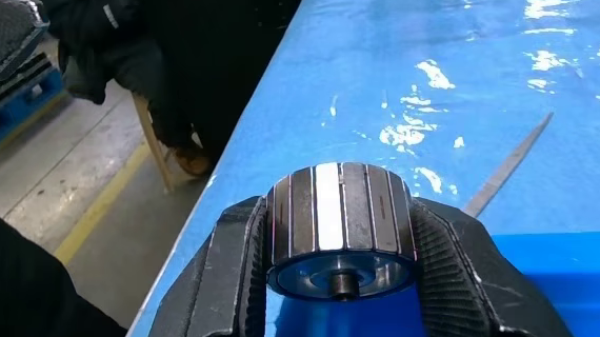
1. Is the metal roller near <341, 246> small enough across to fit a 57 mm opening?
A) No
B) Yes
B
